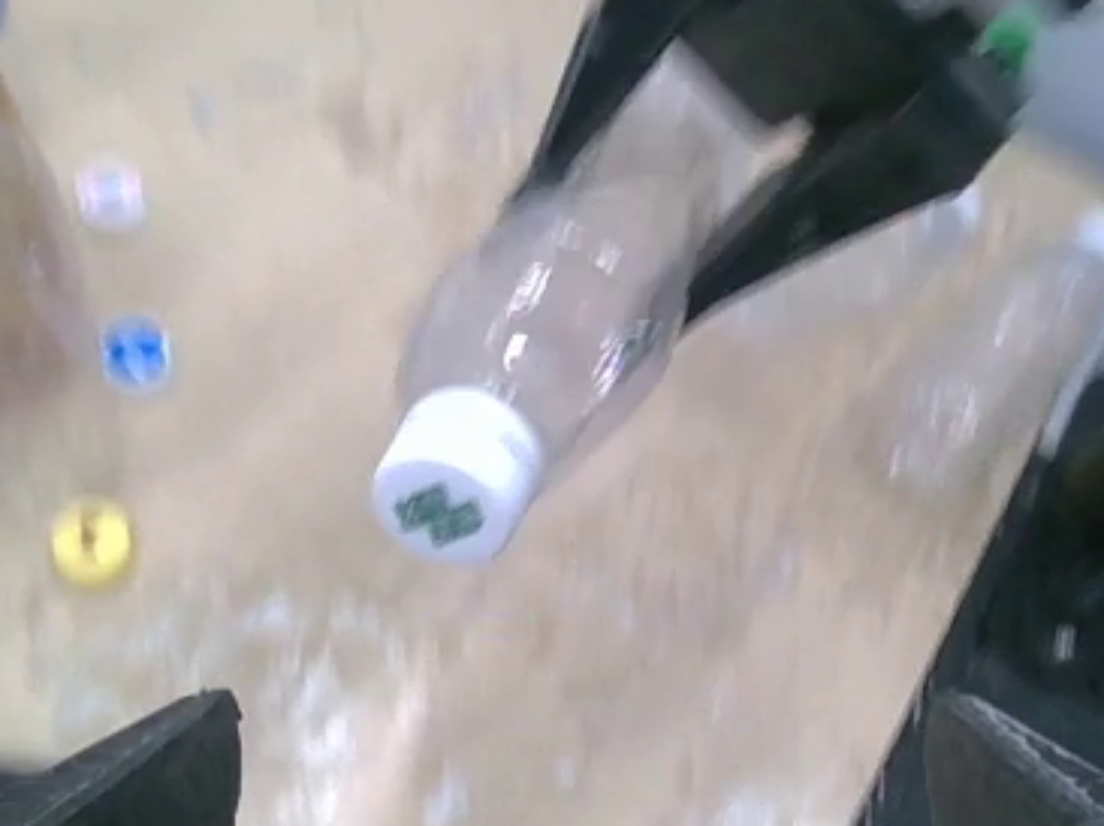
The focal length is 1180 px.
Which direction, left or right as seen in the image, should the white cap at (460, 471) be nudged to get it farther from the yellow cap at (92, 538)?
right
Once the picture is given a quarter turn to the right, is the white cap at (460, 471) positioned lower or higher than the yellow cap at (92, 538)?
lower
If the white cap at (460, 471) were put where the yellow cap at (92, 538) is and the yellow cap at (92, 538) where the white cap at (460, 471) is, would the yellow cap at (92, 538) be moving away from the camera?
no
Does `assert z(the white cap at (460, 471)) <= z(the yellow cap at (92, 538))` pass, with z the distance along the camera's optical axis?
yes
